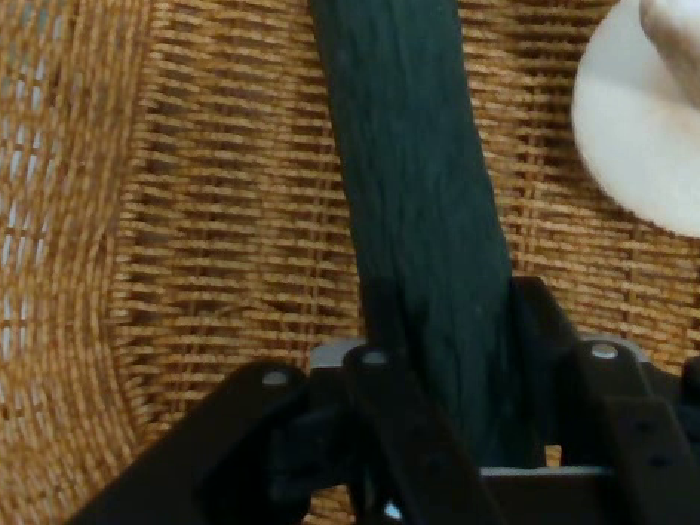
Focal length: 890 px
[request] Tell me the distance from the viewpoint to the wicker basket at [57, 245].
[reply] 24.7 centimeters
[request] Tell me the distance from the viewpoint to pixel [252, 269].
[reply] 25.4 centimeters
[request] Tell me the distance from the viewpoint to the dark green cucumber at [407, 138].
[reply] 19.0 centimeters
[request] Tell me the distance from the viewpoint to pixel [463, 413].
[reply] 17.9 centimeters
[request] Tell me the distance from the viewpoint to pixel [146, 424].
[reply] 25.1 centimeters
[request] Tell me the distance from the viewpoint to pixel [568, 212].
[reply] 24.7 centimeters
